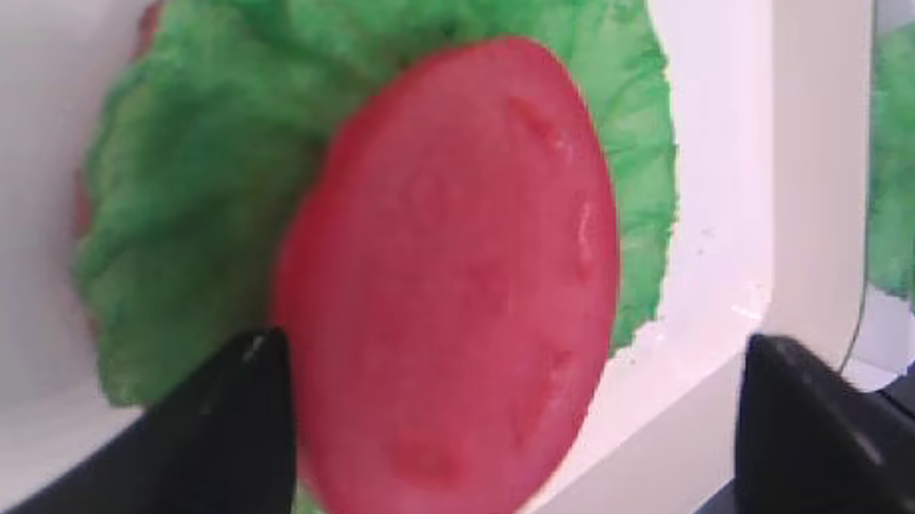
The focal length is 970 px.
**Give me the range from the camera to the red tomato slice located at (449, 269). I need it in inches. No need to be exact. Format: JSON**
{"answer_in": 5}

